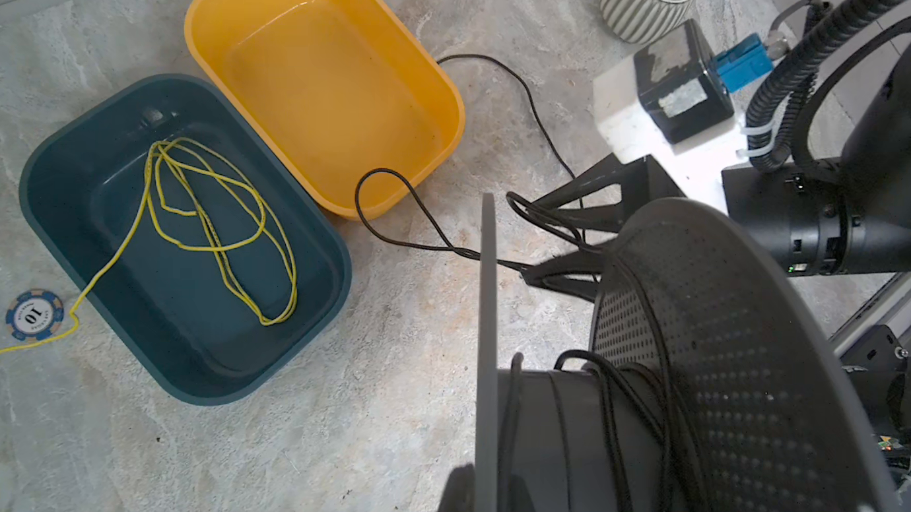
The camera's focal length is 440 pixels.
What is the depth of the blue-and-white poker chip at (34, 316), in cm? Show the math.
Actual size ≈ 4.1 cm
Edges: (32, 289), (37, 340)
Size in the image = √((37 - 32)² + (340 - 289)²) = 51 px
Depth = focal length · actual size / size in the image = 440 · 4.1 / 51 = 35.4 cm
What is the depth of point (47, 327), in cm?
37.1
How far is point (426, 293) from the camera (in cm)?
44.0
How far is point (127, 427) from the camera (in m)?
0.370
